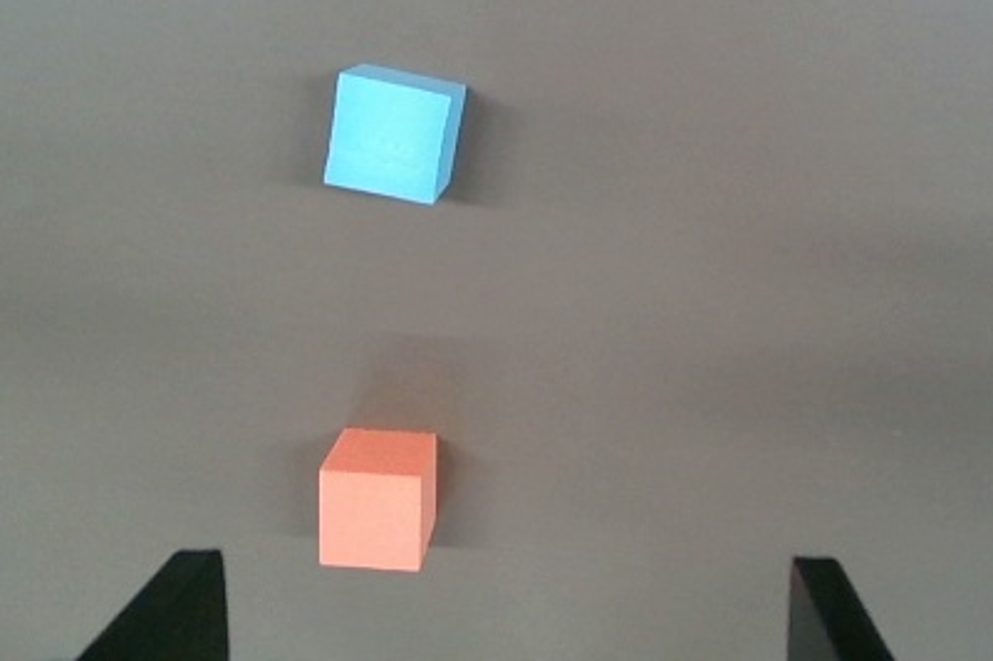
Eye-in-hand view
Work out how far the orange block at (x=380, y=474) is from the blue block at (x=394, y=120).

8.2 inches

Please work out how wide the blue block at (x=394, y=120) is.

2.6 inches

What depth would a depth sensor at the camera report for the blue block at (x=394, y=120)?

20.0 inches

